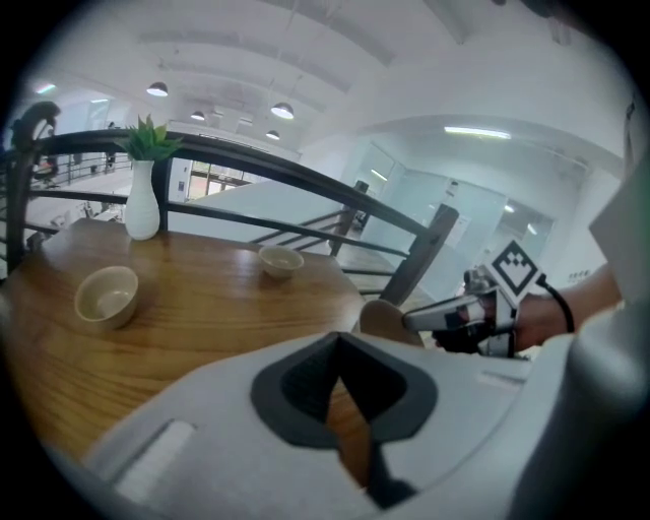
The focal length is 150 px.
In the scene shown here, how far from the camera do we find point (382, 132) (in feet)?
6.515

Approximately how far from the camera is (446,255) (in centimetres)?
261.7

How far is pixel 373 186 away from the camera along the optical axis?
364.1cm

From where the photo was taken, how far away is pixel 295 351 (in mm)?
75

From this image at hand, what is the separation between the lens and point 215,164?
14.74 inches

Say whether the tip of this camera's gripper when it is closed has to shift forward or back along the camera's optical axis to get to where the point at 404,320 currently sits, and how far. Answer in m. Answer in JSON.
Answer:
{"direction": "forward", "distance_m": 0.086}

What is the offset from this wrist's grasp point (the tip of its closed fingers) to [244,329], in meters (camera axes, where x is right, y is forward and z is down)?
(-0.161, 0.118, 0.073)

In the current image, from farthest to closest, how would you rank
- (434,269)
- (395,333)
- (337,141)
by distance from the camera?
(337,141) > (434,269) > (395,333)

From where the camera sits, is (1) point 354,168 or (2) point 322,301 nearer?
(2) point 322,301

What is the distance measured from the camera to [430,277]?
2.845 m

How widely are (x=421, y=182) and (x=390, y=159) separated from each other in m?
0.958

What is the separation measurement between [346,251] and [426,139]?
11.162 feet

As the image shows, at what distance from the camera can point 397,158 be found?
3244 mm

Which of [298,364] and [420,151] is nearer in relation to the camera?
[298,364]

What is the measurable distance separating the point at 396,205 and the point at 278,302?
408.3 cm

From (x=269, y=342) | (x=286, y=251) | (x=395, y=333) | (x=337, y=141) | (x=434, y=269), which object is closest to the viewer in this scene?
(x=395, y=333)

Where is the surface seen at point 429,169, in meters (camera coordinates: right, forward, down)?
(2.181, 2.896, -1.998)

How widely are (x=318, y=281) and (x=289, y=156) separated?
6.819 metres

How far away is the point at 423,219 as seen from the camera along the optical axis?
3.098 metres

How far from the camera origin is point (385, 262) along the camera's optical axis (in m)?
3.639

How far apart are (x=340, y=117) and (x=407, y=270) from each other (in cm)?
359.6

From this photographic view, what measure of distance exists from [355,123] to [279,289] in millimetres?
3161

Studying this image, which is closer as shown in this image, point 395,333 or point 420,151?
point 395,333

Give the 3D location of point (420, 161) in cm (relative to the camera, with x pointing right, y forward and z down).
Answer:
(209.2, 304.4, -226.5)

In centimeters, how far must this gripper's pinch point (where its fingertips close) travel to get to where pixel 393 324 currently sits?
13.1

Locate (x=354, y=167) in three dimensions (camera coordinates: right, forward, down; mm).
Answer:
(456, 2982, -1904)

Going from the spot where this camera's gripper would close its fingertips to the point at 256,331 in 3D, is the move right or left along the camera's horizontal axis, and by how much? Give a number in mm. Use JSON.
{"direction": "left", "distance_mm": 142}
